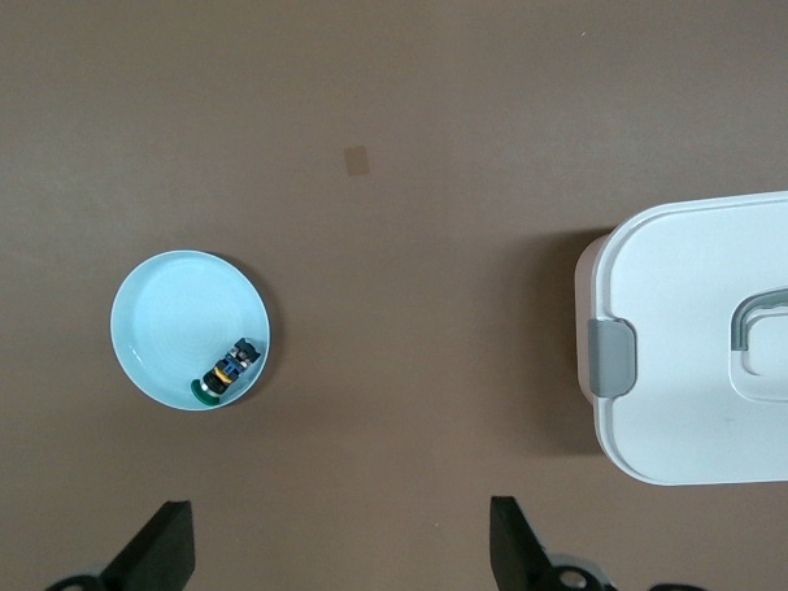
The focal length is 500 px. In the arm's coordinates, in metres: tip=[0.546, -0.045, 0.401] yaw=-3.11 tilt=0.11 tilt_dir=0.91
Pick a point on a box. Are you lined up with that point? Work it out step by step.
Box: at (697, 338)
Where the gripper would land: (392, 310)
Offset right in the image ≈ 0.251 m
Offset up in the image ≈ 0.000 m
Image right, in the arm's axes = (cos(yaw), sin(yaw)) = (cos(-3.11), sin(-3.11)) = (-1.000, -0.032)
Image up, in the arm's axes = (-sin(yaw), cos(yaw)) = (0.032, -1.000)
Move = offset right * image right + offset up * image up = 0.251 * (-1.000, -0.032) + 0.000 * (0.032, -1.000) = (-0.251, -0.008) m
Target = tip + move = (0.546, -0.045) + (-0.251, -0.008) = (0.295, -0.053) m
Length of the move = sqrt((-0.251)^2 + (-0.008)^2) = 0.251 m
Lined up (within 0.02 m)? 0.251 >= 0.02, so no
